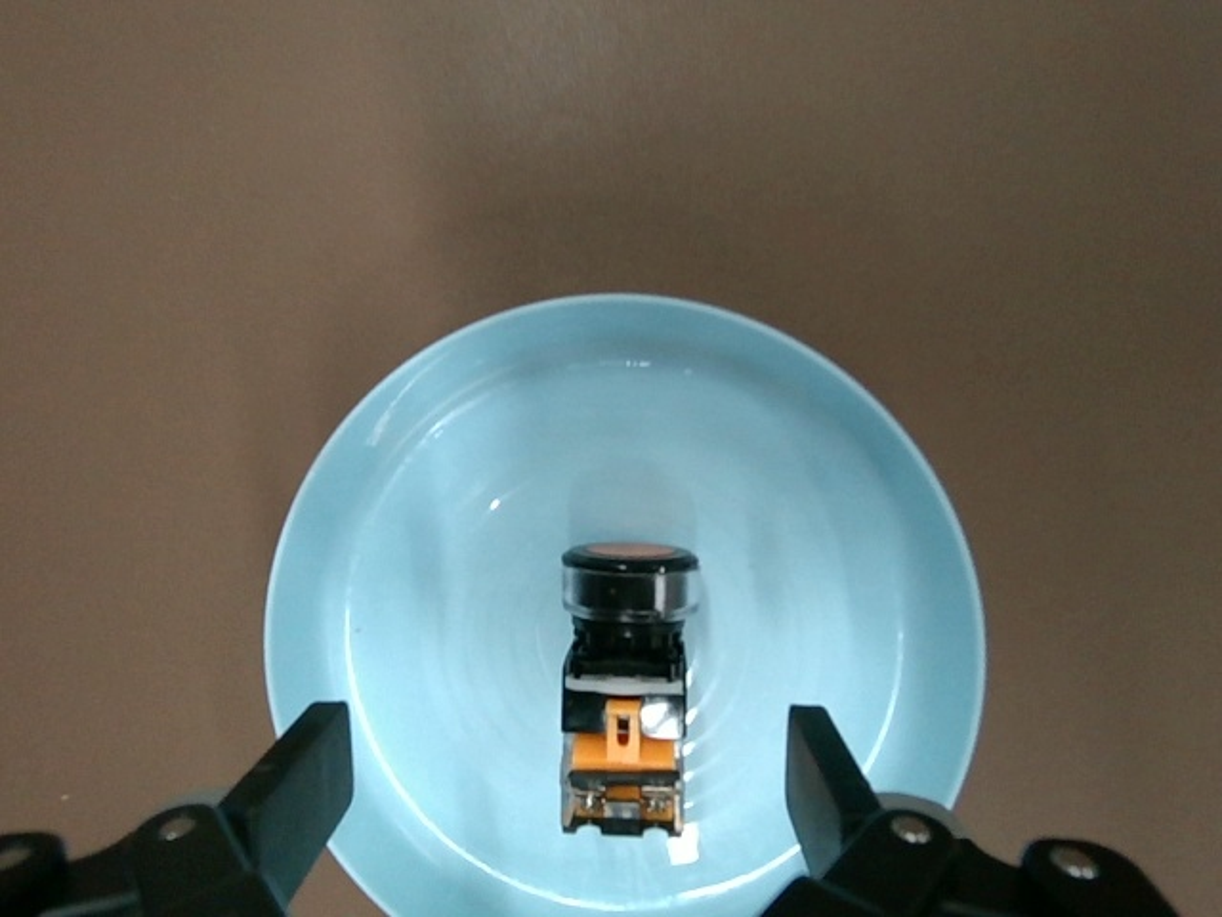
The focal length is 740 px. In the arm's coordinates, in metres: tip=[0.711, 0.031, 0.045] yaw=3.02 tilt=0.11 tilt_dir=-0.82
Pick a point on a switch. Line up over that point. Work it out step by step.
Switch: pixel (623, 686)
Spot straight below the gripper: (578, 726)
Gap right in the image ≈ 0.011 m
Gap up in the image ≈ 0.010 m
Image right, in the arm's axes = (cos(yaw), sin(yaw)) = (cos(3.02), sin(3.02)) = (-0.993, 0.121)
Image up, in the arm's axes = (-sin(yaw), cos(yaw)) = (-0.121, -0.993)
Move = gap right × image right + gap up × image up = 0.011 × (-0.993, 0.121) + 0.010 × (-0.121, -0.993) = (-0.012, -0.009) m
Goal = tip + move = (0.711, 0.031) + (-0.012, -0.009) = (0.699, 0.022) m
Distance to move = √((-0.012)² + (-0.009)²) = 0.015 m
Lined up before the move (within 0.02 m)? 0.015 < 0.02, so yes
